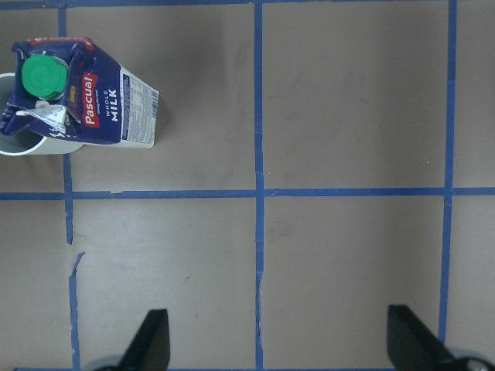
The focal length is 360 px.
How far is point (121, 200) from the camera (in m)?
0.458
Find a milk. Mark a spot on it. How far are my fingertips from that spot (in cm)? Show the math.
Where the fingertips would meet: pixel (276, 317), depth ≈ 16.0 cm
Milk: pixel (85, 104), depth ≈ 28.1 cm
Ahead = object depth − fingertip depth = 28.1 − 16.0 = 12.1 cm
Right of the fingertips ≈ -14.2 cm
Down from the fingertips ≈ -12.2 cm
Distance = √(ahead² + right² + down²) = √(12.1² + (-14.2)² + (-12.2)²) = 22.3 cm
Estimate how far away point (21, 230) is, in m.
0.463
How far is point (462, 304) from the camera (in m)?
0.465
